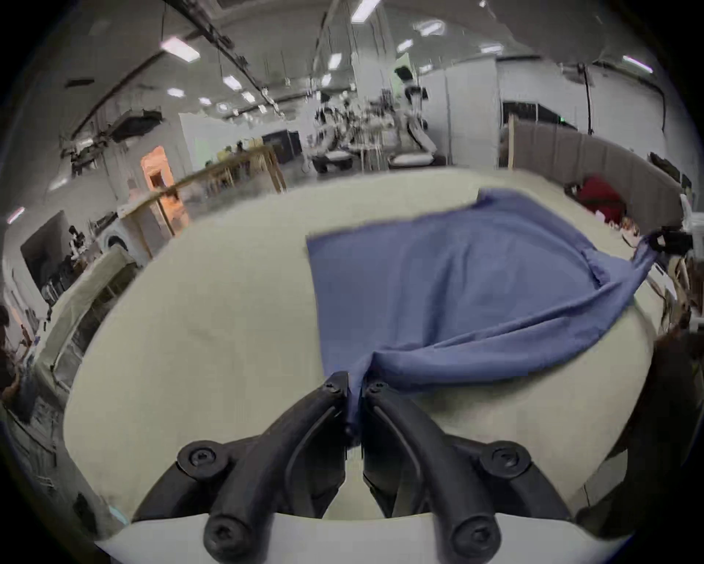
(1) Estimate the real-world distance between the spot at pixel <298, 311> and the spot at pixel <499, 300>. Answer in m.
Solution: around 0.253 metres
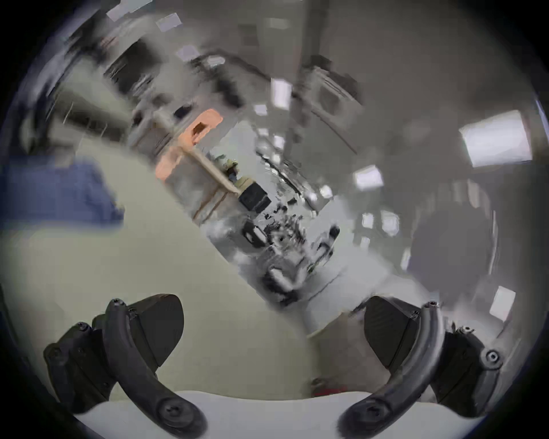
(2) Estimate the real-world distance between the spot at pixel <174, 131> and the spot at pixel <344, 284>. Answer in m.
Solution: around 3.844 metres
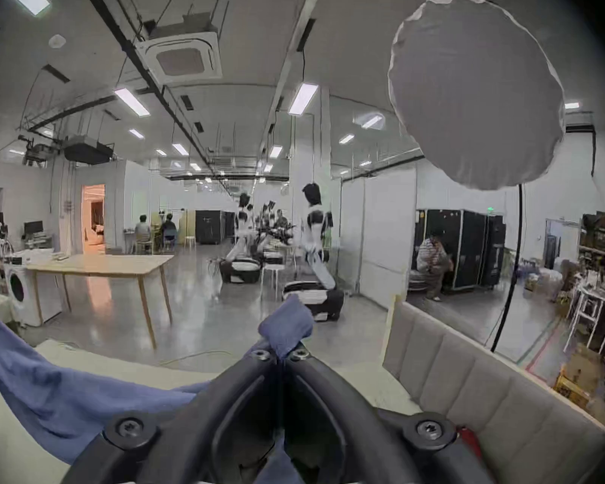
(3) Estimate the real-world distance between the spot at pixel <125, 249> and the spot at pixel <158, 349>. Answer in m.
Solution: around 5.568 metres
